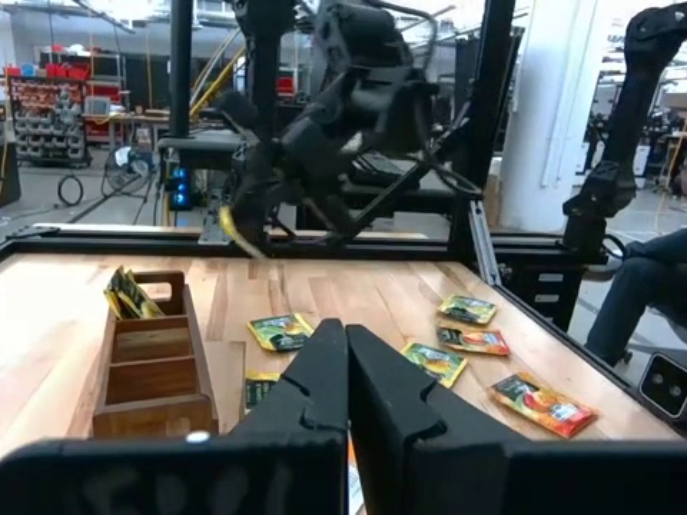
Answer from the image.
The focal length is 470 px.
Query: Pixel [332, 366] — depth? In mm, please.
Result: The depth is 80 mm.
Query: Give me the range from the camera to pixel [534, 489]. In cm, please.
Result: 3.9 cm.
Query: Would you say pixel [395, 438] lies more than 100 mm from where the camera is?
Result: No.
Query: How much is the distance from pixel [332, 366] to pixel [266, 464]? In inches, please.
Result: 1.8 in
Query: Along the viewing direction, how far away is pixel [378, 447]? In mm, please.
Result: 74 mm from the camera.
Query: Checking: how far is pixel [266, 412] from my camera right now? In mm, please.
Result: About 64 mm.
